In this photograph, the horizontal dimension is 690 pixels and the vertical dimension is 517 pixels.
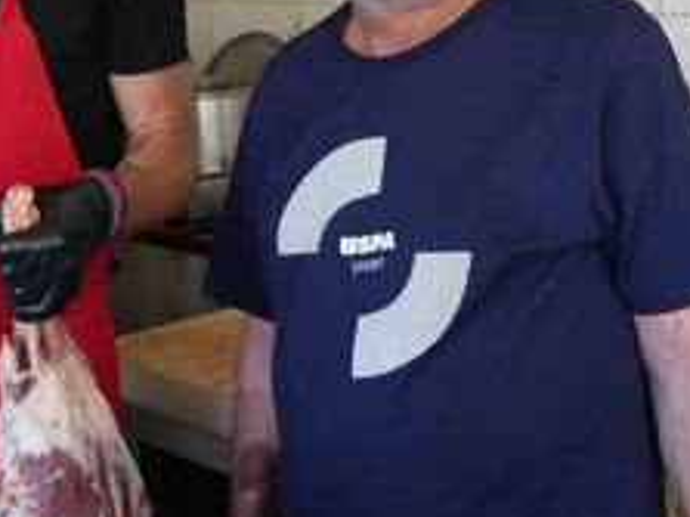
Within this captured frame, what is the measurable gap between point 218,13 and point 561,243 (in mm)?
2268

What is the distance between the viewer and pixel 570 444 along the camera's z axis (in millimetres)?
1575

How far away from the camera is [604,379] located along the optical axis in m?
1.59

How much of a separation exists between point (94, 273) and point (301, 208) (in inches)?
20.3

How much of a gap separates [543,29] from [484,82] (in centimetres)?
9

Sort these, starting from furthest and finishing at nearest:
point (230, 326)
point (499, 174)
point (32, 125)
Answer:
point (230, 326)
point (32, 125)
point (499, 174)

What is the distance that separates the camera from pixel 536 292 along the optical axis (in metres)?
1.55

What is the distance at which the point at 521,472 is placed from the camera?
5.15 ft

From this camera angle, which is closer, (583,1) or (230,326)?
(583,1)

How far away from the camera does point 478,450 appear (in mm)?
1568

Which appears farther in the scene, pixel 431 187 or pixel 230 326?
pixel 230 326

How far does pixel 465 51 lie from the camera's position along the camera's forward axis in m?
1.58

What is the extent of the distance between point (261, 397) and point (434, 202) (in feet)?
1.57

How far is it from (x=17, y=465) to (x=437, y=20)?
718mm

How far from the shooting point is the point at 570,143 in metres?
1.53

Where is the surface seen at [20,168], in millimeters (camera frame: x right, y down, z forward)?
(-450, -124, 1954)

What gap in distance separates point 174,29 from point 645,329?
32.3 inches

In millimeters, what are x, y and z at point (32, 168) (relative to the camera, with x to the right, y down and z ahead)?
(-434, -124, 1960)

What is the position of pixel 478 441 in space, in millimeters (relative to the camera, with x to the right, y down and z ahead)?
(139, 192, 1565)

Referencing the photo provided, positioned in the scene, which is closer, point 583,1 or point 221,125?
point 583,1

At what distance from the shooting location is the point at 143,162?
76.9 inches

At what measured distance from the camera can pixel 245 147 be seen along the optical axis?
178 cm

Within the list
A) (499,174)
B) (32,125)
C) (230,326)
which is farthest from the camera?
(230,326)
